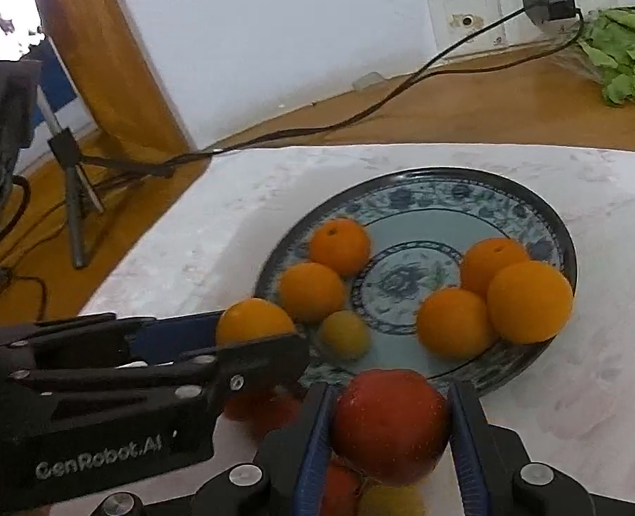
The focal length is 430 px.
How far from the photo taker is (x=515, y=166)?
0.286m

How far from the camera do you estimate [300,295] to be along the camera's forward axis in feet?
0.729

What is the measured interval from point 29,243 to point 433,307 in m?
0.654

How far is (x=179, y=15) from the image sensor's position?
17.05 inches

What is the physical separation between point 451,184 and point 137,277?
26.6 cm

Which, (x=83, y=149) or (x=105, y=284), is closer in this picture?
(x=105, y=284)

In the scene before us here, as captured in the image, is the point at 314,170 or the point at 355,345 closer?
the point at 355,345

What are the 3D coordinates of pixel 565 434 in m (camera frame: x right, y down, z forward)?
(0.100, 0.073, 0.145)

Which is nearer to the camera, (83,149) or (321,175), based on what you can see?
(321,175)

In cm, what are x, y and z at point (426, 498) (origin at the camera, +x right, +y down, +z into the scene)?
(4.1, 9.7, 15.1)

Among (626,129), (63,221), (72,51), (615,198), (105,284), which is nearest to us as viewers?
(615,198)

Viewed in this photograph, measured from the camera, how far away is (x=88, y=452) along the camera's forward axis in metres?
0.083

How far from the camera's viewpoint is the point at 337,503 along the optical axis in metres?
0.141

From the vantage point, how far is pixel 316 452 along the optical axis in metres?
0.090

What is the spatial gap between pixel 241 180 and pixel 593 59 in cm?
36.6

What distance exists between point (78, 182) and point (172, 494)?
39.1cm

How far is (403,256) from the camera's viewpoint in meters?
0.250

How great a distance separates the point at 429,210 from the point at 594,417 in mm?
165

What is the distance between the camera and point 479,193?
0.256m

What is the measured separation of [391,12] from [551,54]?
19.5cm

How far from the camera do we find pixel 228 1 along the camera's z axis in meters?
0.431

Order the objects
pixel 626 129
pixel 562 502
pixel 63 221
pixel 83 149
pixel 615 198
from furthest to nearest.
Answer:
pixel 63 221 → pixel 83 149 → pixel 626 129 → pixel 615 198 → pixel 562 502

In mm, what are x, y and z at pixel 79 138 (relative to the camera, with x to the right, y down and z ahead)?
(-325, -161, 503)
